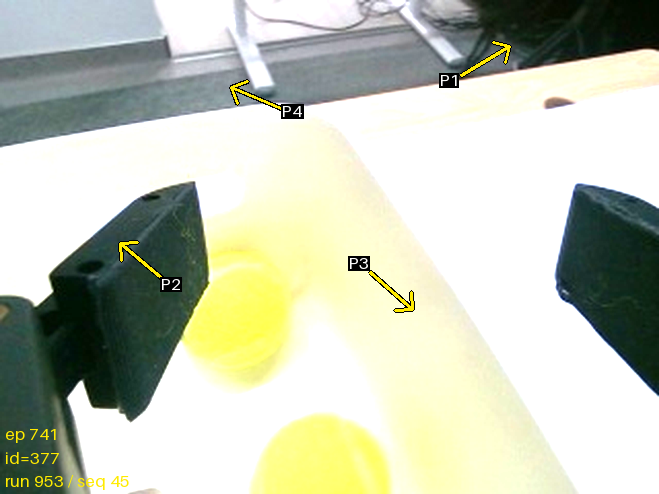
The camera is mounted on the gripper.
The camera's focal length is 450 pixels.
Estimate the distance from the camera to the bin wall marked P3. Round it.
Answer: 19 centimeters
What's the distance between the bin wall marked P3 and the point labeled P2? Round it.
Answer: 14 centimeters
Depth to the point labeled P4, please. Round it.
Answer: 158 centimeters
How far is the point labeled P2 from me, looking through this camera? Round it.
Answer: 8 centimeters
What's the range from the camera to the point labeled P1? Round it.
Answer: 188 centimeters
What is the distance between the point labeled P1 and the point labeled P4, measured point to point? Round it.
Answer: 120 centimeters
